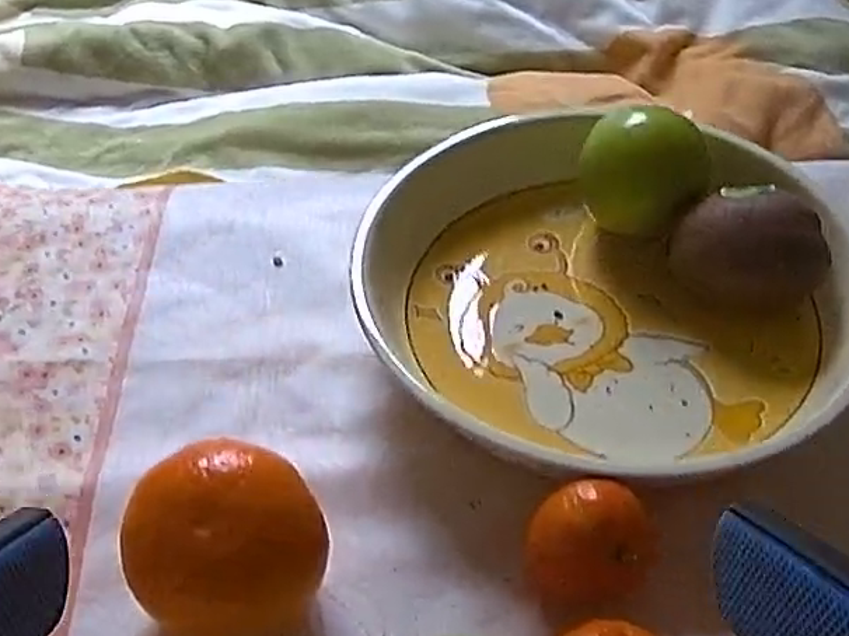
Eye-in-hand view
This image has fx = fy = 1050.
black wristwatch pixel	no black wristwatch visible
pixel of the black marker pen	no black marker pen in view
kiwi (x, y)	x=750, y=244
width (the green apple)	56 mm
